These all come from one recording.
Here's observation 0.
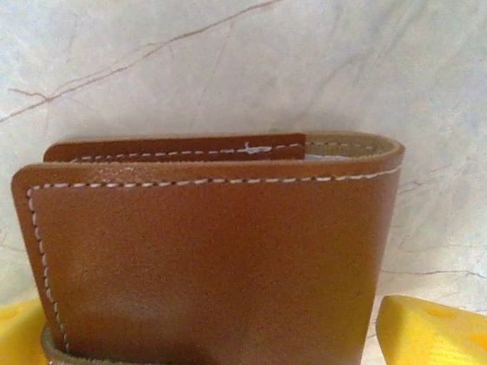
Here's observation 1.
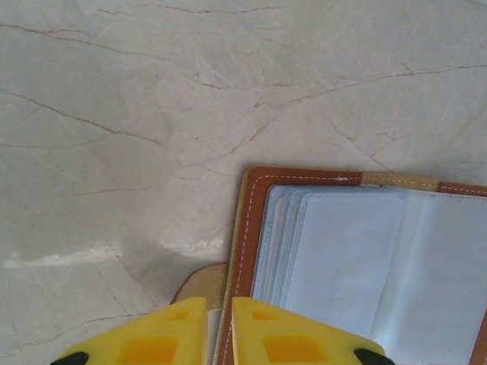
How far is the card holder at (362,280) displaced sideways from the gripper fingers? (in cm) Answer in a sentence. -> Measured left/right from the fingertips, the card holder at (362,280) sits 6.5 cm to the right.
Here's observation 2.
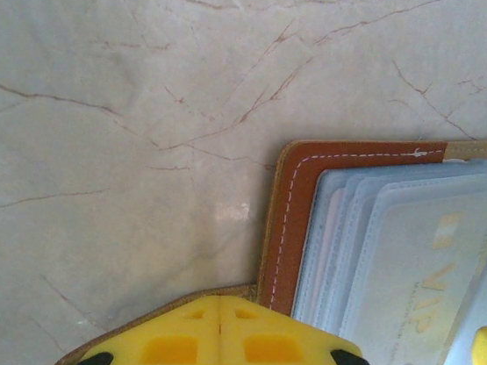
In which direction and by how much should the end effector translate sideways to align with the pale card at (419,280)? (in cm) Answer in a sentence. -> The off-center distance of the pale card at (419,280) from the gripper centerline is 5.9 cm to the right.
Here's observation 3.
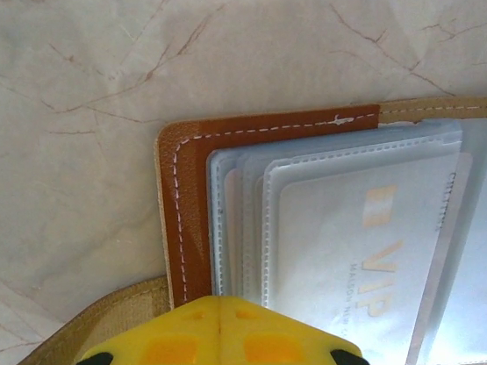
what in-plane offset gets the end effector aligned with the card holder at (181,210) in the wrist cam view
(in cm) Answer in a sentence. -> To center the card holder at (181,210) on the tool axis, the gripper moves 0.9 cm to the left and 3.1 cm up.
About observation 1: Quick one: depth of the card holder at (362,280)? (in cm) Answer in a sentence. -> The distance between the lens and the card holder at (362,280) is 15.4 cm.
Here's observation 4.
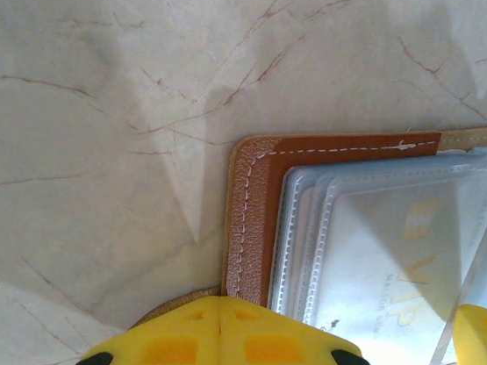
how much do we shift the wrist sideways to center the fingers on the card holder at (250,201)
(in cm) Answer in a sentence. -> The lateral shift required before the jaws line up with the card holder at (250,201) is 0.7 cm to the right.
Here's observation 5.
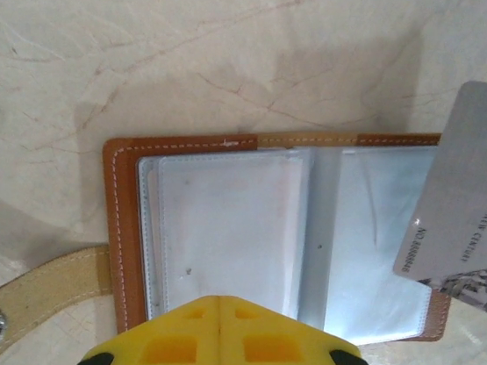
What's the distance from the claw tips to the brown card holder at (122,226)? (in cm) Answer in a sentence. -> The brown card holder at (122,226) is located 5.3 cm from the end effector's fingertips.
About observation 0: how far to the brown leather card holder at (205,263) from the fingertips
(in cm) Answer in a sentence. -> From the fingertips, the distance to the brown leather card holder at (205,263) comes to 3.5 cm.
